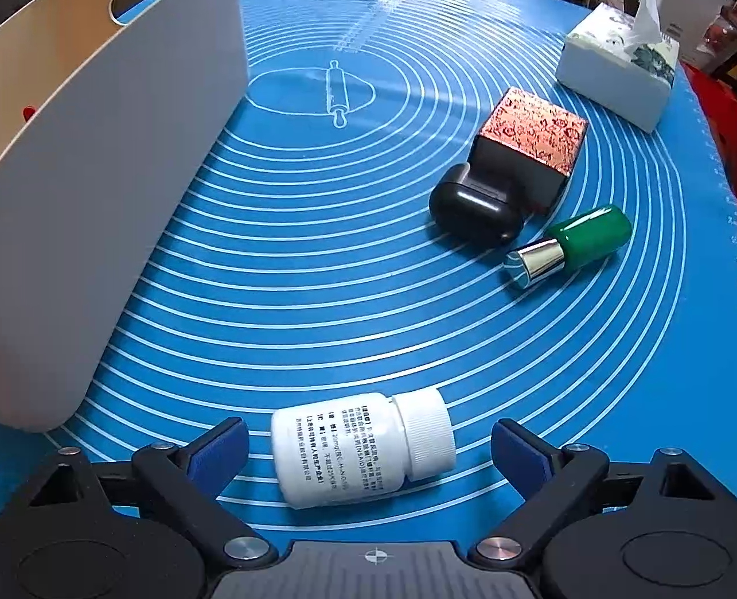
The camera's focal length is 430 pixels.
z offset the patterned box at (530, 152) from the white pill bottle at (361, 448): 2.6 inches.
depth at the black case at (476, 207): 7.8 inches.
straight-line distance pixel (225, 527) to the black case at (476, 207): 7.0 inches.
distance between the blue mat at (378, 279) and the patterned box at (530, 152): 4.0 inches.
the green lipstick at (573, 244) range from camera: 7.4 inches.
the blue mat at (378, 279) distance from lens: 8.1 inches.
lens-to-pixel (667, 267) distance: 8.3 inches.
